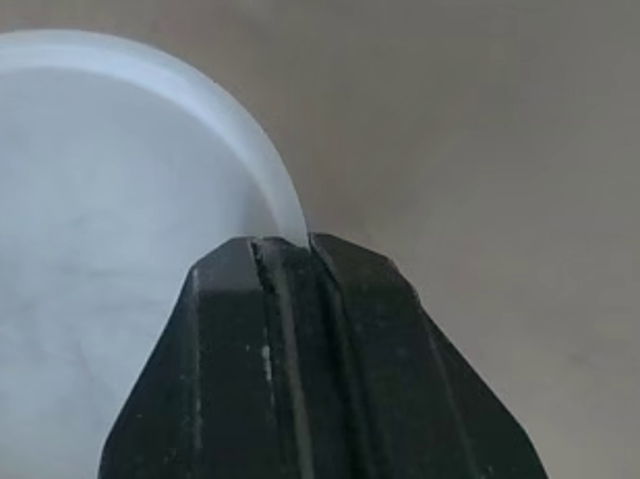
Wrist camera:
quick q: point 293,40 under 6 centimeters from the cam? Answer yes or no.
No
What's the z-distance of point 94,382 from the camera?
11.0 centimeters
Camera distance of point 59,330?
10.7 centimeters
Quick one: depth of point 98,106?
9.7 centimeters
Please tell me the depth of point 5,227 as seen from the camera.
10.1 centimeters
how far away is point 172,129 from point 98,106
1.0 centimeters
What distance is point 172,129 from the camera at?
9.9 centimeters
